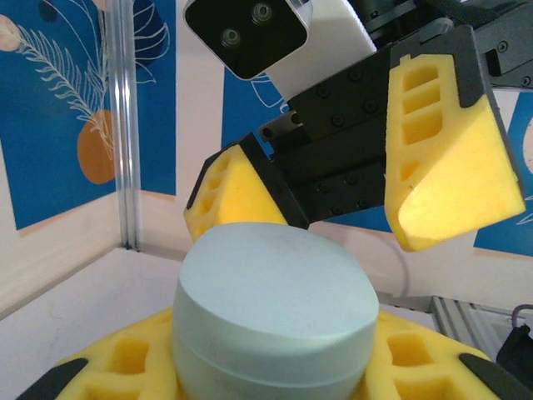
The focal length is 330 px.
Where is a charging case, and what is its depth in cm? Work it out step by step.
Location: (276, 307)
Opposite edges: (173, 311), (377, 311)
Size in the image = 377 - 173 = 204 px
Actual size ≈ 3.9 cm
Distance from the camera = focal length · actual size / size in the image = 330 · 3.9 / 204 = 6.3 cm
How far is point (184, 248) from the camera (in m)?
0.825
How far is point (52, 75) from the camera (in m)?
0.572
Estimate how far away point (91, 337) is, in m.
0.505
